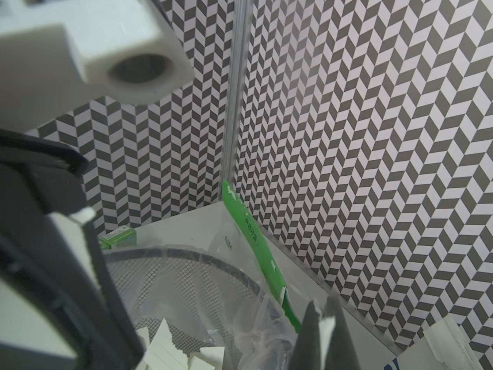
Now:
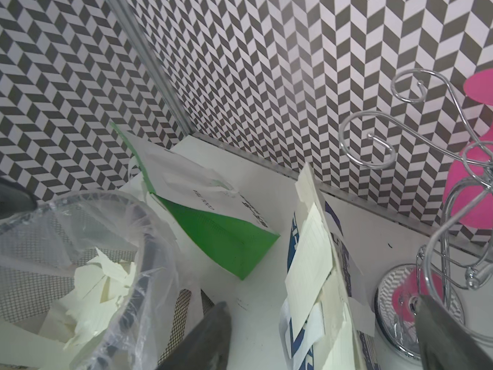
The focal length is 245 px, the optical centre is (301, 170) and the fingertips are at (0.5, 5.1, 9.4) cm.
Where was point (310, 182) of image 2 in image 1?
[454, 340]
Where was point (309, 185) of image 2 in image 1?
[455, 346]
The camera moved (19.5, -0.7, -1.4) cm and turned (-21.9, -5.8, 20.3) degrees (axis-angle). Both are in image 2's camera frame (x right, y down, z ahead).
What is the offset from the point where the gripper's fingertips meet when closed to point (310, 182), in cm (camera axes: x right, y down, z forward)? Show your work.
In image 1: (454, 340)
Lens distortion: small
Without the rotation = (454, 340) rotated by (21.9, 5.8, -20.3) degrees = (499, 175)
Parallax in x = 499 - 310 = 189 px
Pixels from centre = 499 - 301 = 198 px
Depth = (focal length · move right - pixels from centre · move ahead) / parallax = (245 · 19.5 - 198 · (-1.4)) / 189 = (4777.5 - (-277.2)) / 189 = 5054.7 / 189 = 26.7 cm
Right of the camera = (x - centre x) · depth / focal length = (310 - 301) · 26.7 / 245 = 1.0 cm
Down from the camera = (y - centre y) · depth / focal length = (182 - 170) · 26.7 / 245 = 1.3 cm
From the fingertips = (right, down, depth) - fingertips = (1.0, 1.3, 26.7) - (0.5, 5.1, 9.4) = (0.5, -3.8, 17.3) cm
If I closed now, would that point be between the fingertips? no
